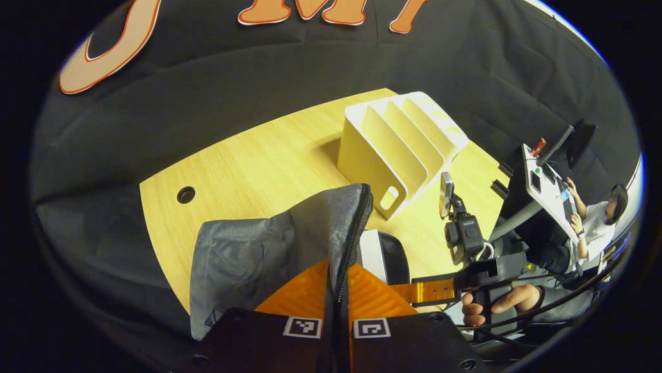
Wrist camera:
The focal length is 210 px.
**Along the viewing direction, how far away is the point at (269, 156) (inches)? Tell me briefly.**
The point at (269, 156) is at a depth of 21.2 in.

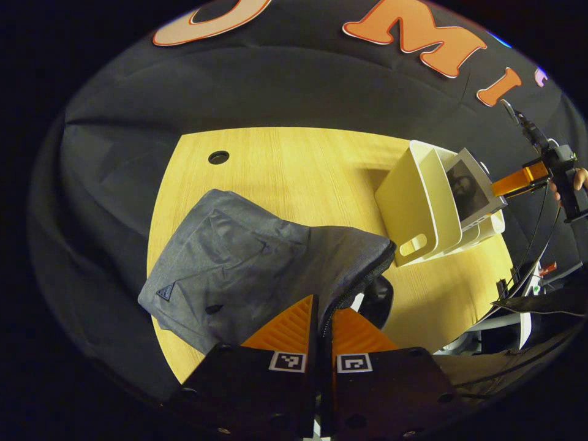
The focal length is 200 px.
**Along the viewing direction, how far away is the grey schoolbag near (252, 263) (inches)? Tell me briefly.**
The grey schoolbag near (252, 263) is at a depth of 12.2 in.

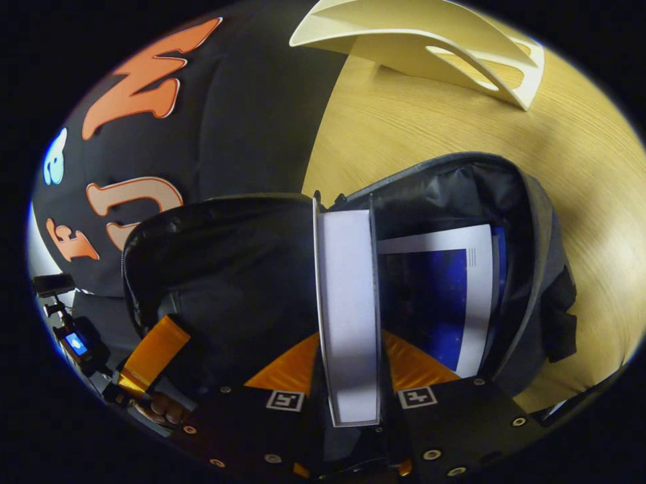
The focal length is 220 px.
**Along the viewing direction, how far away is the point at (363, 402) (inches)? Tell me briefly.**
The point at (363, 402) is at a depth of 3.9 in.

